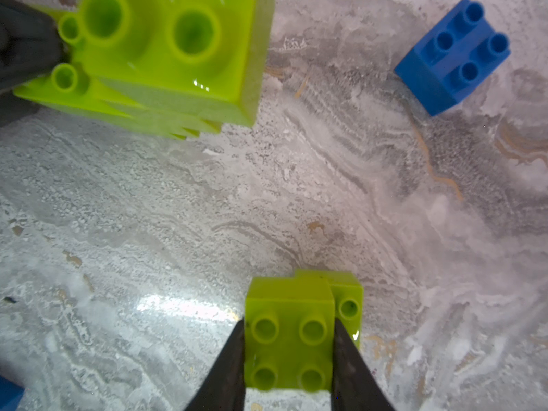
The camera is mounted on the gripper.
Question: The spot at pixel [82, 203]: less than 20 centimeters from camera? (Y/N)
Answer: Y

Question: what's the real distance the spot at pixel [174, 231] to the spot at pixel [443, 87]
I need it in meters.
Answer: 0.147 meters

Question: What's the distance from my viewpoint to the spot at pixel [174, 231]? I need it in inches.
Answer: 5.1 inches

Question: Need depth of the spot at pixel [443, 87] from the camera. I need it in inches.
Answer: 3.9 inches

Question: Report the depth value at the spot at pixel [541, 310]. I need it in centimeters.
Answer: 12.0 centimeters

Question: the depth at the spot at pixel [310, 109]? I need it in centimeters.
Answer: 12.1 centimeters

